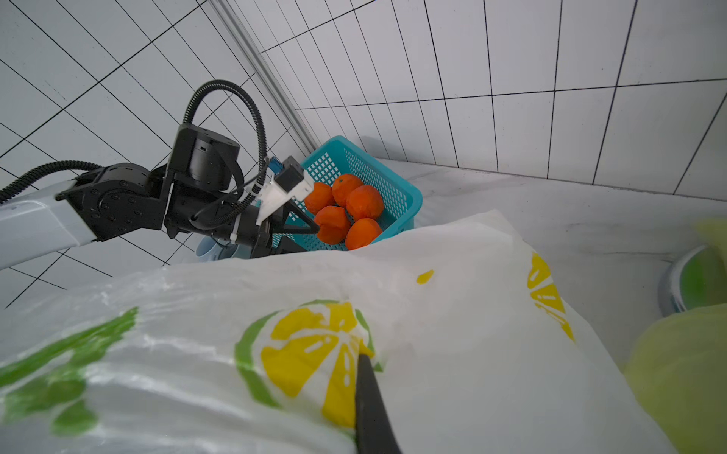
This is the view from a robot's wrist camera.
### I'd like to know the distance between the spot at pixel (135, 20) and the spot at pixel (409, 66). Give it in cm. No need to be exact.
58 centimetres

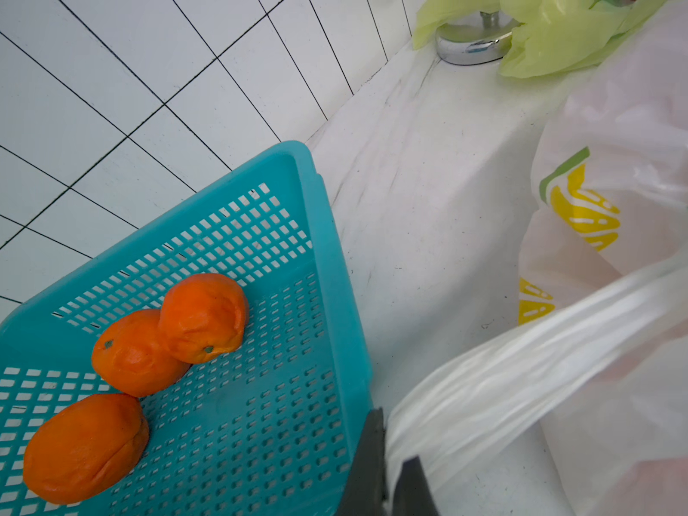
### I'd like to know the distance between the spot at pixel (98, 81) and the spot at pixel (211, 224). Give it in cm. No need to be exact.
19 centimetres

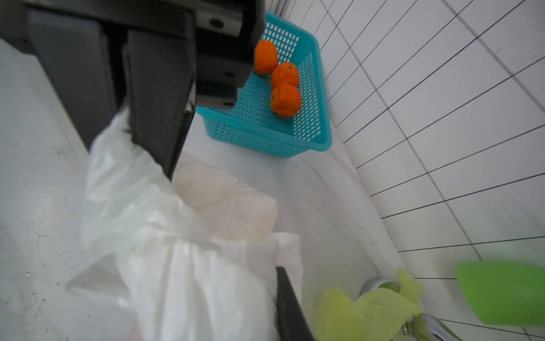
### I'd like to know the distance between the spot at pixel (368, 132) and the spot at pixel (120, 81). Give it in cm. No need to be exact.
53 centimetres

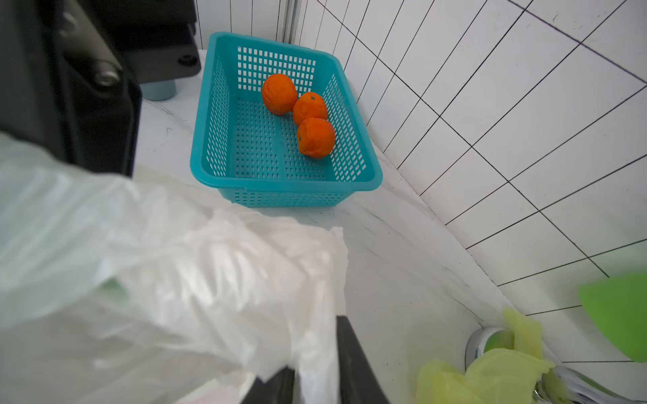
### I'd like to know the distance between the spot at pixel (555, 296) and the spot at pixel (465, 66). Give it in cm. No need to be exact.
37 centimetres

